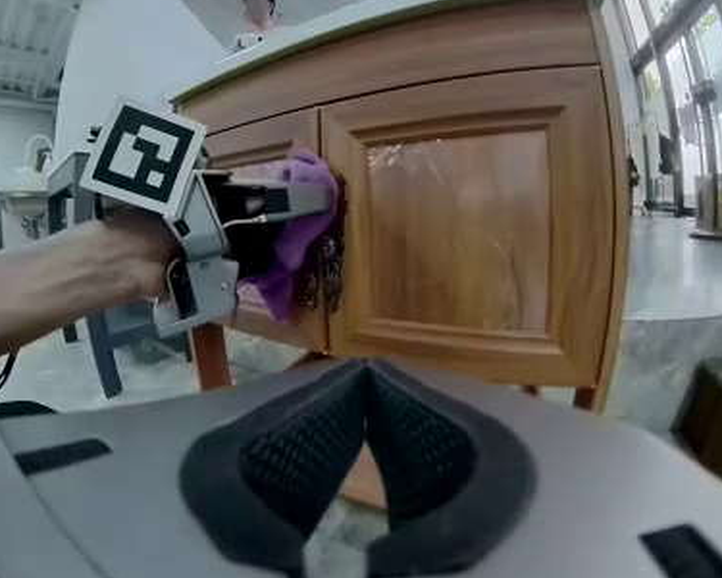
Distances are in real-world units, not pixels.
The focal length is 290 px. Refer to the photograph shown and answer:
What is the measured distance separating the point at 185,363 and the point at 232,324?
90.7cm

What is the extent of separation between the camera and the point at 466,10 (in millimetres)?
181

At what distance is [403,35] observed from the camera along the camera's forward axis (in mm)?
213

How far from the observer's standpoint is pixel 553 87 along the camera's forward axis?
177 mm

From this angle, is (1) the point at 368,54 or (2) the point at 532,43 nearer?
(2) the point at 532,43

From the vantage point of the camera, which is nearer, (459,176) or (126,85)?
(459,176)

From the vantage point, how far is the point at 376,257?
29.6 centimetres

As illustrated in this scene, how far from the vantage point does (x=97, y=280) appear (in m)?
0.16

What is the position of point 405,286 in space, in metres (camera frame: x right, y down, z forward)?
(0.044, -0.002, 0.292)

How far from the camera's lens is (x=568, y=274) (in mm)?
219

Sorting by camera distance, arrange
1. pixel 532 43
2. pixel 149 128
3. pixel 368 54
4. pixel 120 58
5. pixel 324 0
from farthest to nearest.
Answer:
pixel 324 0 > pixel 120 58 > pixel 368 54 > pixel 532 43 > pixel 149 128

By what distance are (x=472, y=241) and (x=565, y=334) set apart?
0.391 ft

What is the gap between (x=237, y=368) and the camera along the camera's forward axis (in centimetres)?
105.9

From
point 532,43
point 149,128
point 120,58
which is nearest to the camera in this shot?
point 149,128

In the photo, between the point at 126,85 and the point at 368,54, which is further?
the point at 126,85

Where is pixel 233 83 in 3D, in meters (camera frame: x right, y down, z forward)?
(-0.180, -0.271, 0.313)

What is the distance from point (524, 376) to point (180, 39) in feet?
16.57

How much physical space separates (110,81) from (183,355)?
3.25m

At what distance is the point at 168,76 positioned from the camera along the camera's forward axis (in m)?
2.76

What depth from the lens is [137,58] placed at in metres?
2.28

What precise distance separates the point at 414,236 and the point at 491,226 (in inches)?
2.87

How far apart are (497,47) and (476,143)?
0.09 m

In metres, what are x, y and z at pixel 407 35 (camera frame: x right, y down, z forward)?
(0.046, -0.242, 0.211)
